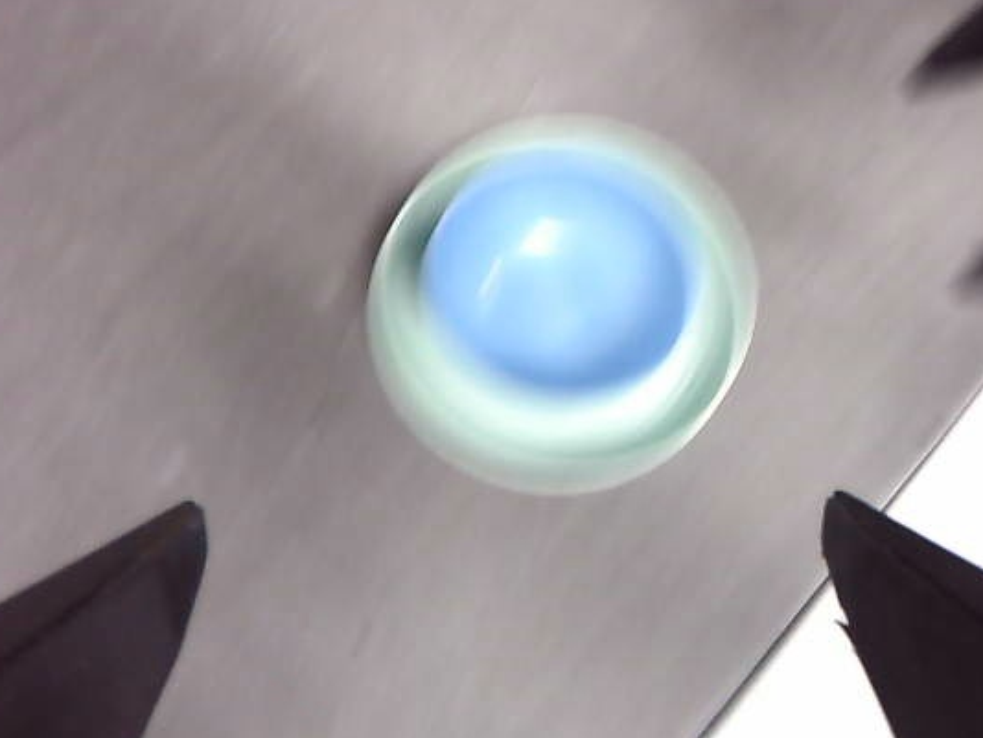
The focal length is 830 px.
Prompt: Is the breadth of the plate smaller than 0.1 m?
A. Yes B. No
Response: B

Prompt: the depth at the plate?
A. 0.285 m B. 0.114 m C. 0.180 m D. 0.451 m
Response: D

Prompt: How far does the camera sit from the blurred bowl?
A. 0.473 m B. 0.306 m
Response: A

